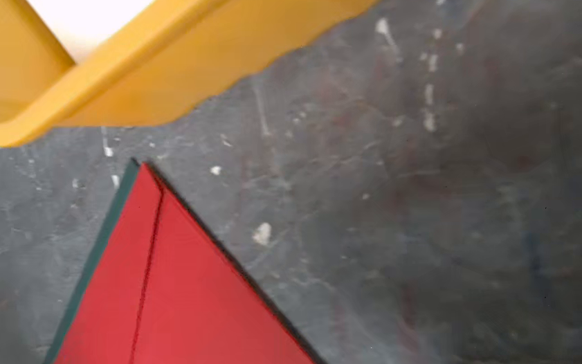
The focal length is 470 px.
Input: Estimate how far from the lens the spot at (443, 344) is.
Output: Depth: 0.124 m.
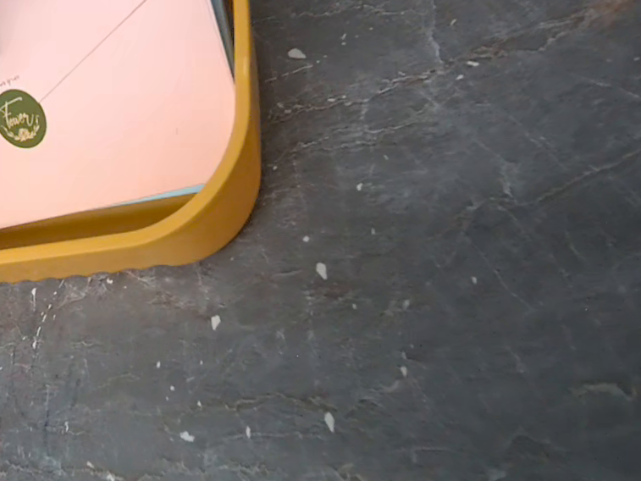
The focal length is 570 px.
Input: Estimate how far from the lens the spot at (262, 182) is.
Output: Depth: 0.273 m.
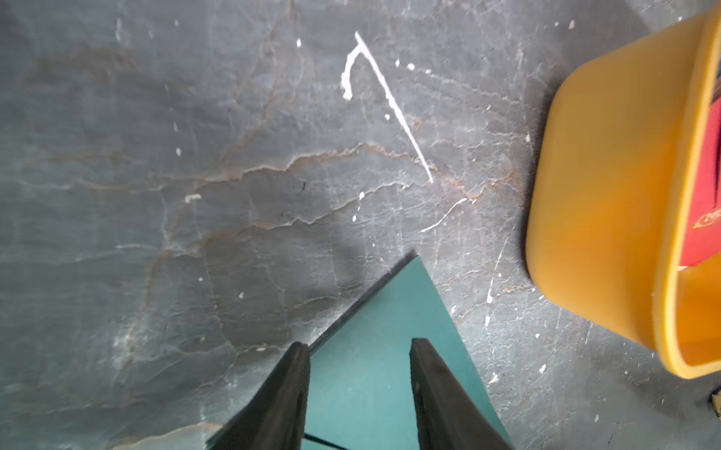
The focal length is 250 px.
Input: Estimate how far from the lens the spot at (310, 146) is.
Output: Depth: 0.100 m.
